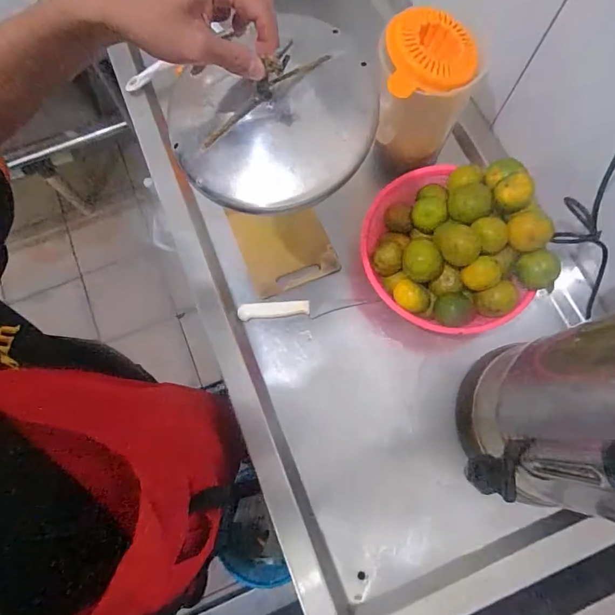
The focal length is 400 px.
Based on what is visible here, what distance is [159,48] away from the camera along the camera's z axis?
0.314 metres

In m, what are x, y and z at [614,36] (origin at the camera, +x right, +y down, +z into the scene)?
(0.429, -0.378, 0.562)

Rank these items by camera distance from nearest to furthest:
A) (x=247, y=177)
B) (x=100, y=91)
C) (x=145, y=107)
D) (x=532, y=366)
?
(x=247, y=177), (x=532, y=366), (x=145, y=107), (x=100, y=91)

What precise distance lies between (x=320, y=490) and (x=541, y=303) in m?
0.464

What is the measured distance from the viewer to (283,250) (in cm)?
69.4

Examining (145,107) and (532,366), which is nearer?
(532,366)

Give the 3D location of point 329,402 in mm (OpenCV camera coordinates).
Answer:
(36, 152, 644)

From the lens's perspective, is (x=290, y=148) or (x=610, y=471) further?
(x=290, y=148)

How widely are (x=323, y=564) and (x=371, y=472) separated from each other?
143 mm

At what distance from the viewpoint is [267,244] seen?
0.702 metres

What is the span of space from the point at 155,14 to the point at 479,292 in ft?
1.643

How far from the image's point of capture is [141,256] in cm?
162.1

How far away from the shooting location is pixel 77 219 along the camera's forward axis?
5.156 feet

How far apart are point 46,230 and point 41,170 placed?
222 mm

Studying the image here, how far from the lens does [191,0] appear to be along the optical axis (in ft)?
0.980

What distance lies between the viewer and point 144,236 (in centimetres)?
162.0

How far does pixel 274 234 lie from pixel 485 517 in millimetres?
540

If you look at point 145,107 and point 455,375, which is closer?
point 455,375

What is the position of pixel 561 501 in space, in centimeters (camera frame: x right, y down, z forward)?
(29.2, 22.3, 46.3)

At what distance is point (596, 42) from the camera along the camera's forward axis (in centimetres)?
57.8

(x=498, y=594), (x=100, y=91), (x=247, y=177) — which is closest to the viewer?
(x=247, y=177)

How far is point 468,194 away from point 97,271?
1.470 metres

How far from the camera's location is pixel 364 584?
1.847 feet
